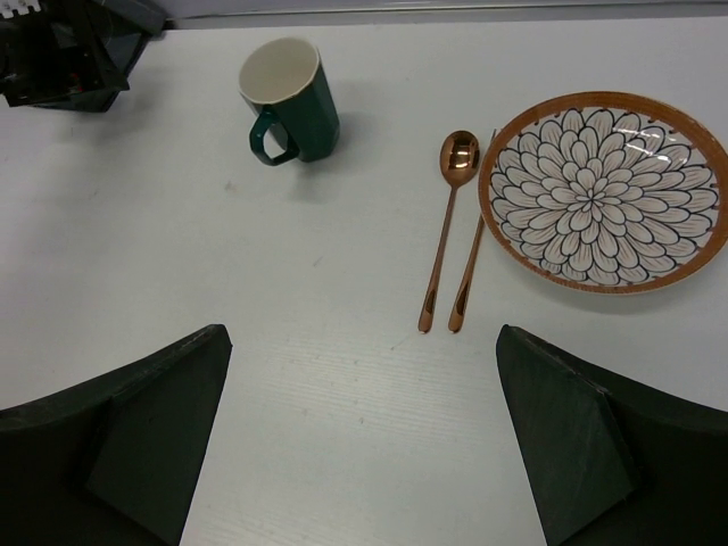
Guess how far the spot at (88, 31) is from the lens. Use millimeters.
~505 millimeters
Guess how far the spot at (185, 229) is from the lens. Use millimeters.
~508 millimeters
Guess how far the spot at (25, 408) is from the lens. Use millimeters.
~80 millimeters
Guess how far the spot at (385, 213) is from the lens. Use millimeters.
~459 millimeters
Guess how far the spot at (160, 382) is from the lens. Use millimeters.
~101 millimeters
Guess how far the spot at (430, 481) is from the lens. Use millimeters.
~353 millimeters
